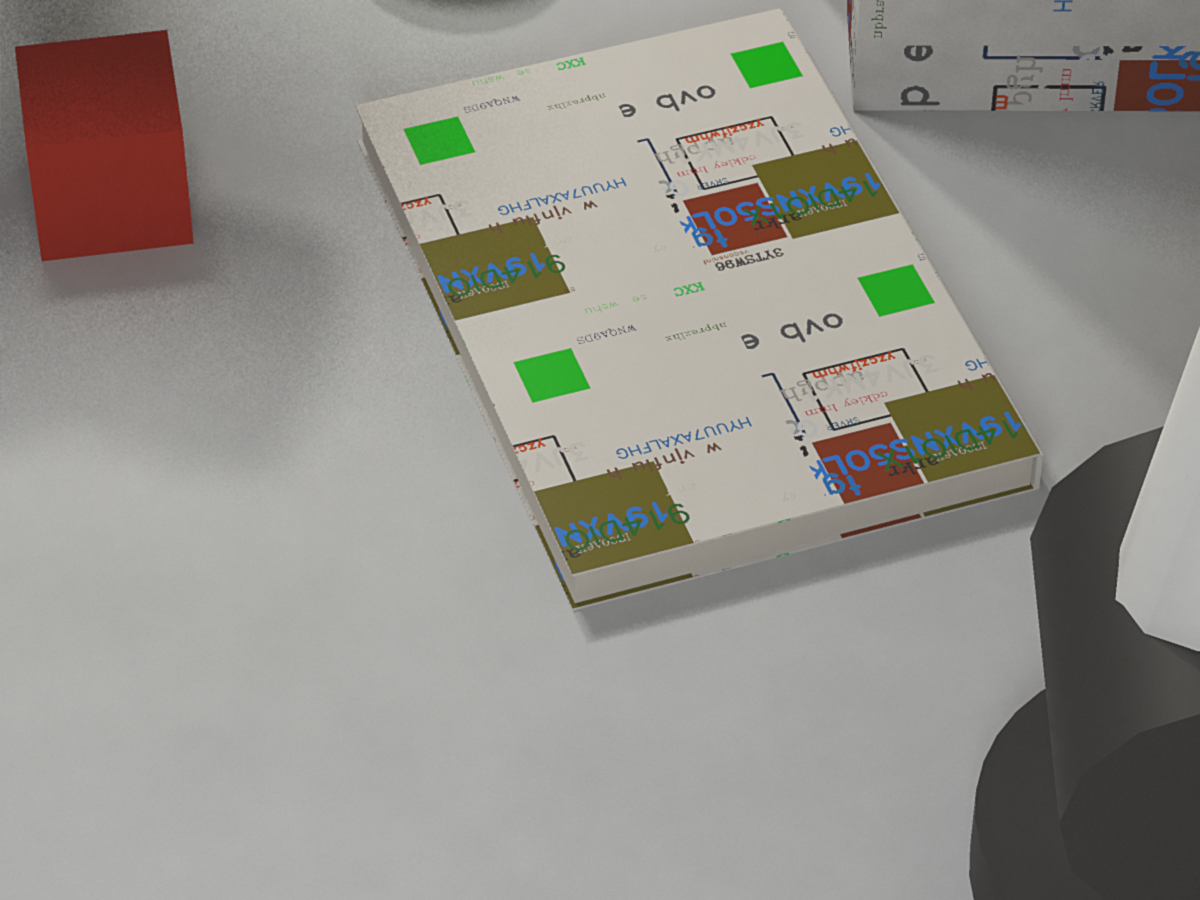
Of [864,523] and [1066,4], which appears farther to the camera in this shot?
[1066,4]

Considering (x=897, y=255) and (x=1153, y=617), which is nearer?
(x=1153, y=617)

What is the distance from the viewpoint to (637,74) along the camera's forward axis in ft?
4.71

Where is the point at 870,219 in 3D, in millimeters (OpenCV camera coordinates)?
(92, -79, 1385)

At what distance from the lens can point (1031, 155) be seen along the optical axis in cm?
143.3

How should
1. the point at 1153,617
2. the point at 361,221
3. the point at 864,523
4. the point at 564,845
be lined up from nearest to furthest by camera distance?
1. the point at 1153,617
2. the point at 564,845
3. the point at 864,523
4. the point at 361,221

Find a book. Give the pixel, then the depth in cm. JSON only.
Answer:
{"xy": [690, 307], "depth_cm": 135.6}

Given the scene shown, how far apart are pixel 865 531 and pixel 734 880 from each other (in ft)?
0.48

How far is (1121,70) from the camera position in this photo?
143.5 centimetres

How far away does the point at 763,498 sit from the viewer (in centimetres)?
129.5

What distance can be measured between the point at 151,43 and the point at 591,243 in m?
0.17

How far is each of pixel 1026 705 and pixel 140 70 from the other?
390 millimetres

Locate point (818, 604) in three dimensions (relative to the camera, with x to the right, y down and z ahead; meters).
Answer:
(0.069, 0.049, 1.287)

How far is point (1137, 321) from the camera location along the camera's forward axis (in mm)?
1376

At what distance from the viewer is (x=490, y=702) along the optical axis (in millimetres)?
1259

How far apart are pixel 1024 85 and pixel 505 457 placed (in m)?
0.25

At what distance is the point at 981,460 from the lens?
4.287 ft

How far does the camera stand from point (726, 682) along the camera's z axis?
126.5 centimetres
